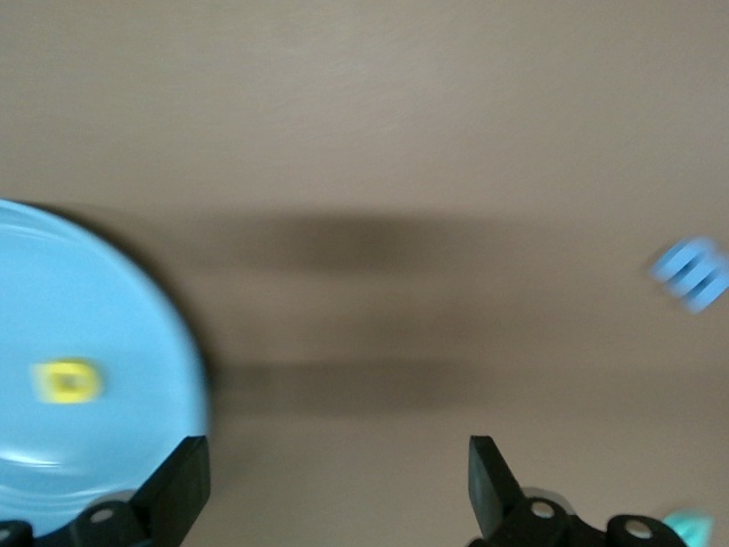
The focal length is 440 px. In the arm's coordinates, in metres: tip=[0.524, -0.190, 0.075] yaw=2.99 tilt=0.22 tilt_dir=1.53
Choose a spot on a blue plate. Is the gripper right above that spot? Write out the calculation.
Blue plate: pixel (103, 392)
Spot straight below the gripper: (345, 345)
Gap right in the picture ≈ -0.132 m
Gap up in the picture ≈ -0.019 m
Picture right, in the arm's axes = (cos(yaw), sin(yaw)) = (cos(2.99), sin(2.99)) = (-0.989, 0.151)
Picture up, in the arm's axes = (-sin(yaw), cos(yaw)) = (-0.151, -0.989)
Move = gap right × picture right + gap up × picture up = -0.132 × (-0.989, 0.151) + (-0.019) × (-0.151, -0.989) = (0.133, -0.001) m
Target = tip + move = (0.524, -0.190) + (0.133, -0.001) = (0.657, -0.191) m
Length of the move = √(0.133² + (-0.001)²) = 0.133 m
Lined up (within 0.02 m)? 0.133 ≥ 0.02, so no
